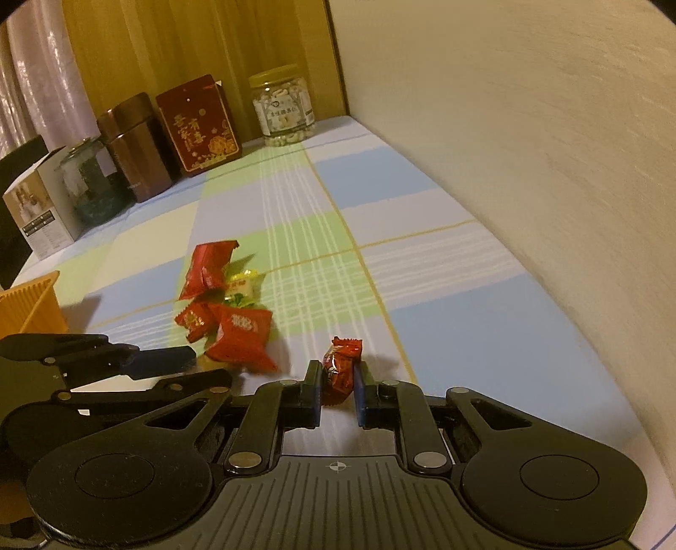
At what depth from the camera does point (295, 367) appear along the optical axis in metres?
0.198

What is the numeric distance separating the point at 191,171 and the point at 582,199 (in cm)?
56.4

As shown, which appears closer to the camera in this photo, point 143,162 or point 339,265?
point 339,265

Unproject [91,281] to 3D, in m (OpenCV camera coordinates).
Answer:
(-0.337, -0.016, 0.341)

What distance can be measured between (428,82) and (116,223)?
54.1 cm

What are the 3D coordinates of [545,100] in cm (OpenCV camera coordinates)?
(12.9, -11.8, 13.5)

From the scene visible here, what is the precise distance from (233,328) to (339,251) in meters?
0.118

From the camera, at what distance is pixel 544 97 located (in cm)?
13.4

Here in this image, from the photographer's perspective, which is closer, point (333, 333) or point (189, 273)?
point (333, 333)

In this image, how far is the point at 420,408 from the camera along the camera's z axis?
0.078 meters

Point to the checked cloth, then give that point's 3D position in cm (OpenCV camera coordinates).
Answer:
[444, 271], at (8.3, -1.7, 23.1)

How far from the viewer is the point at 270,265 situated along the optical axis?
0.278 metres

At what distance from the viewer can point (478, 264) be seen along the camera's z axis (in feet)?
0.748

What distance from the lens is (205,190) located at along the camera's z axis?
17.43 inches

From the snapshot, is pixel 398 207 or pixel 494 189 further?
pixel 398 207

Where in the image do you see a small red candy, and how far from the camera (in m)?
(341, 368), 0.137 m

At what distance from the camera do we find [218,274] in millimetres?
252

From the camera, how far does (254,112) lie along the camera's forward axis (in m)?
0.533

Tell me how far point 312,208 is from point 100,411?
0.281 m
